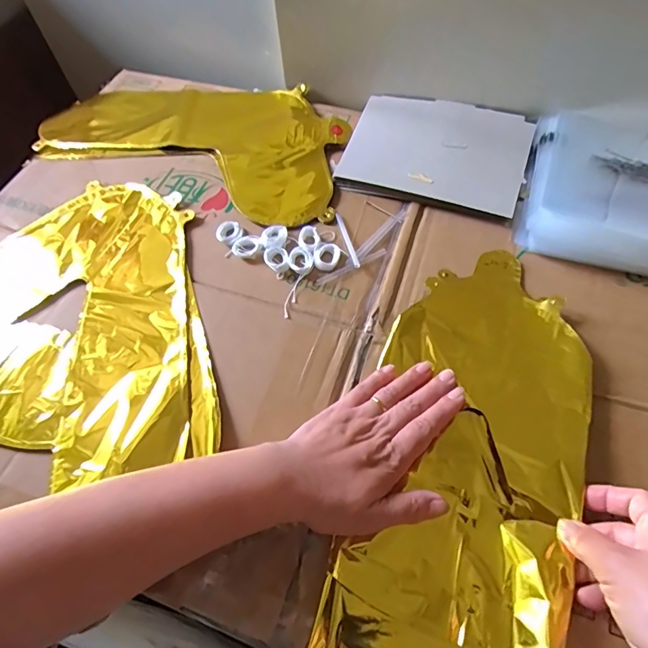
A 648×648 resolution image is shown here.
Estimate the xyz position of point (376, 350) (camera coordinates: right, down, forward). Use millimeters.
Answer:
(47, 23, 407)

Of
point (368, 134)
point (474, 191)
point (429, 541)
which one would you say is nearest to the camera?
point (429, 541)

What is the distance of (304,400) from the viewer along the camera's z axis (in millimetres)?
383

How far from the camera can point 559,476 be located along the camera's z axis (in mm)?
327

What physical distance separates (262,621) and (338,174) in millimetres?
436

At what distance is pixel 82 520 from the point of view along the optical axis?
9.79 inches

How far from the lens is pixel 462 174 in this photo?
0.51m

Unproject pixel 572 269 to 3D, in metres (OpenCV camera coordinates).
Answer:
(0.246, -0.054, 0.448)

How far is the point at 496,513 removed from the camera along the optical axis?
325mm

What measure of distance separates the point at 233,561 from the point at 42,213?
0.45 m

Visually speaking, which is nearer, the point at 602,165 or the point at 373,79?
the point at 602,165

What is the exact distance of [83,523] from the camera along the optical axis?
0.25m

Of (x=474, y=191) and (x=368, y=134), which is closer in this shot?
(x=474, y=191)

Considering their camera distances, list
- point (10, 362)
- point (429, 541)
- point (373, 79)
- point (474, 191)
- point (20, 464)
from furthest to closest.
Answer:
point (373, 79), point (474, 191), point (10, 362), point (20, 464), point (429, 541)

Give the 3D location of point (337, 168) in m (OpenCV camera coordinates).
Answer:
(0.016, -0.182, 0.530)

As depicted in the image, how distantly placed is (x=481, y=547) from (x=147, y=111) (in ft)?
2.15

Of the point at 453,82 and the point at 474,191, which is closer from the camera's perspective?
the point at 474,191

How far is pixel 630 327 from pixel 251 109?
1.680 ft

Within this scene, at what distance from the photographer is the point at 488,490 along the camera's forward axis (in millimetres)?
336

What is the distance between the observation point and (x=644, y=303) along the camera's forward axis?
42.1cm

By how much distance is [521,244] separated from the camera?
0.46 metres

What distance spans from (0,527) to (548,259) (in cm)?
48.5

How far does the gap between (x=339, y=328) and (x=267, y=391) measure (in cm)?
8.9
